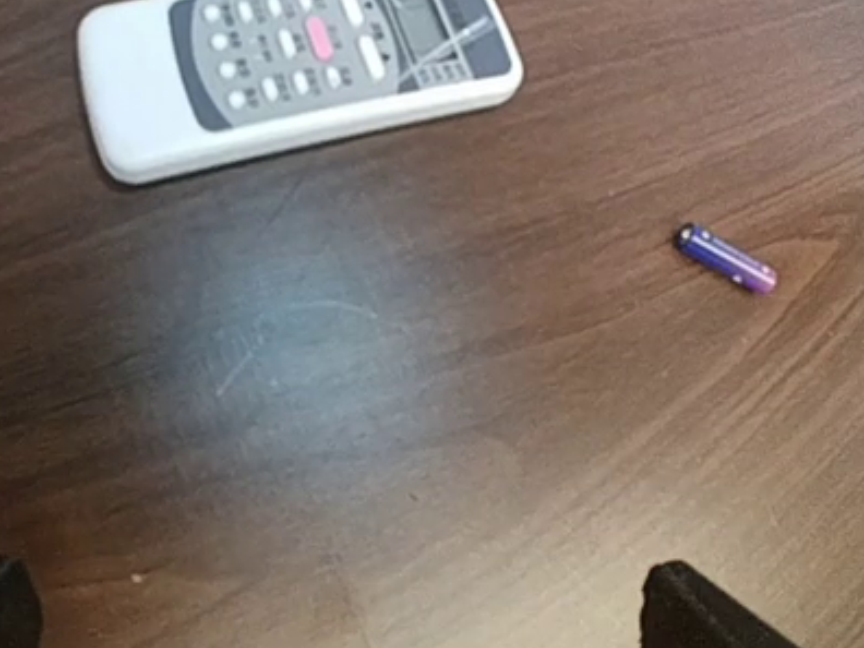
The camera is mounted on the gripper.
If a robot that mixes up left and right were told to grab the one on the left in this view, which of the face-up remote control or the purple-blue battery @ [697, 241] would it grab?
The purple-blue battery.
Is the x-value of the face-up remote control larger than that of the purple-blue battery @ [697, 241] in the image?
No.
Trimming the image from the top edge downward, which of the purple-blue battery @ [697, 241] or the face-up remote control stays visible longer?
The purple-blue battery.
